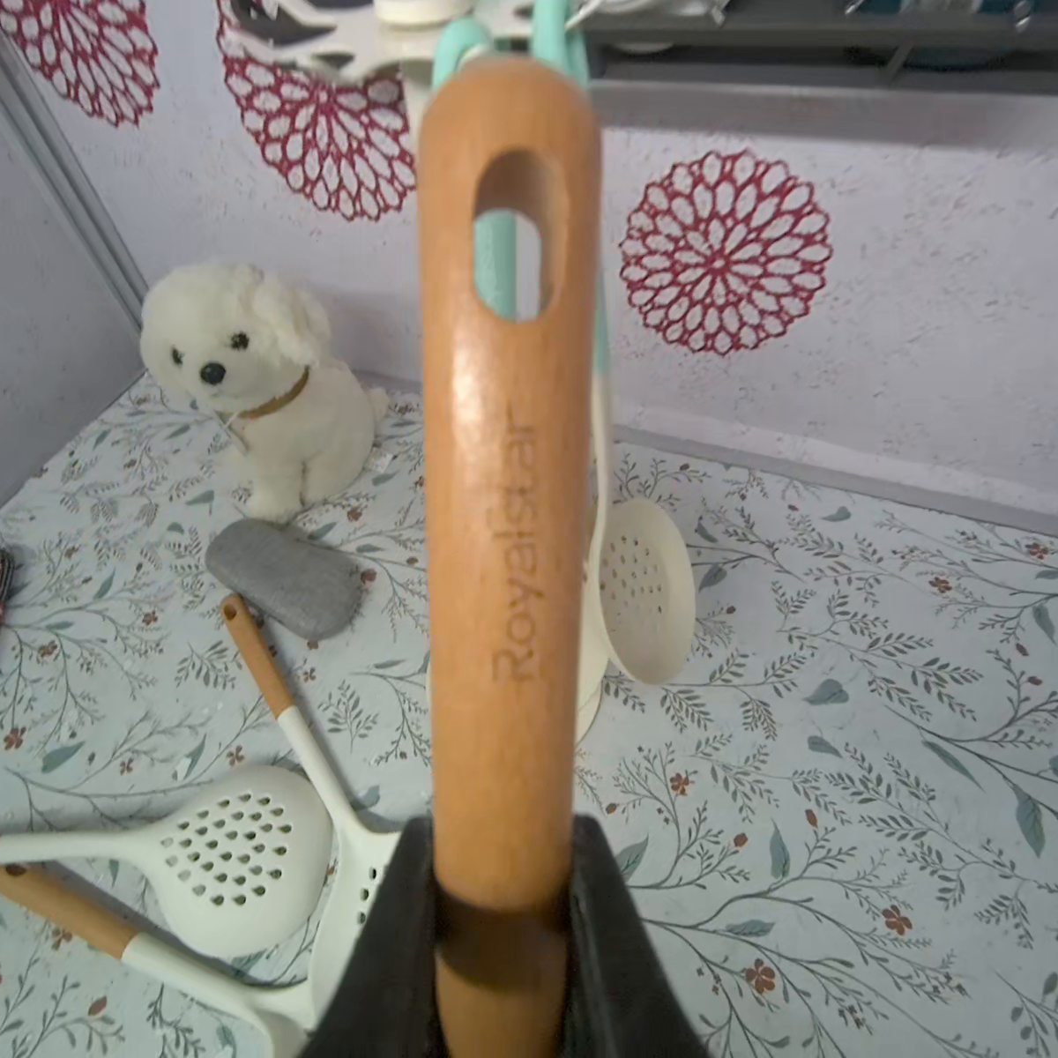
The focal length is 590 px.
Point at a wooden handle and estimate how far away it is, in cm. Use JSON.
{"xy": [510, 145], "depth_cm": 5.8}
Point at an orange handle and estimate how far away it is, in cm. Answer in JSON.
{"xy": [234, 607], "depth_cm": 51.6}
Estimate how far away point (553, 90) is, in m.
0.058
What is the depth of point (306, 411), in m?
0.551
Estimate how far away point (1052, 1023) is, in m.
0.327
